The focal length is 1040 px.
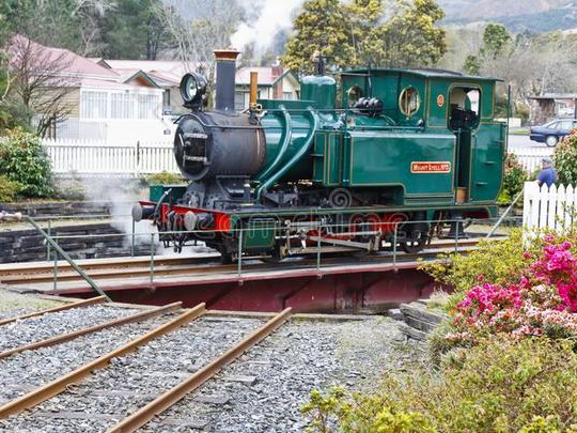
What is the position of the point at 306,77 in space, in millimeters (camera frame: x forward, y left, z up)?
(17067, -289, 2277)

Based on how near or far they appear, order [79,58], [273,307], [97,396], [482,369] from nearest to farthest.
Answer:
1. [482,369]
2. [97,396]
3. [273,307]
4. [79,58]

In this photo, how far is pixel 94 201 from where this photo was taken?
2276 cm

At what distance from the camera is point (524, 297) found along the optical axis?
877 centimetres

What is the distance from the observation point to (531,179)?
81.8 feet

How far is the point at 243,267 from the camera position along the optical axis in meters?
16.0

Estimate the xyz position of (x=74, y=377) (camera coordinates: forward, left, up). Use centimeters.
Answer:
(853, 176, -133)

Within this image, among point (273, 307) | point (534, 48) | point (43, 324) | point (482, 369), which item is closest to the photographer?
point (482, 369)

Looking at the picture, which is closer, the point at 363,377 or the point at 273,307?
the point at 363,377

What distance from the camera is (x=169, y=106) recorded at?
47561mm

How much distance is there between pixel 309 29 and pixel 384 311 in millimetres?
27414

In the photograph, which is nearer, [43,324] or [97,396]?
[97,396]

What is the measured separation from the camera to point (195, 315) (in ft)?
39.1

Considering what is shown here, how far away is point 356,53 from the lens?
44.1 metres

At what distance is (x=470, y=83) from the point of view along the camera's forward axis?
17.5m

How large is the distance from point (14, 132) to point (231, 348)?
14.5 meters

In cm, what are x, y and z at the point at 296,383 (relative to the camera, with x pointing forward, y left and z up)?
(884, -7, -141)

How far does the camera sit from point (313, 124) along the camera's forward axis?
16162 millimetres

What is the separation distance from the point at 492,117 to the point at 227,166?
5152 mm

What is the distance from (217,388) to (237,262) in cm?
767

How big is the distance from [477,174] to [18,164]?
9.95 m

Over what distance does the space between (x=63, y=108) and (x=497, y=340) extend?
29549 mm
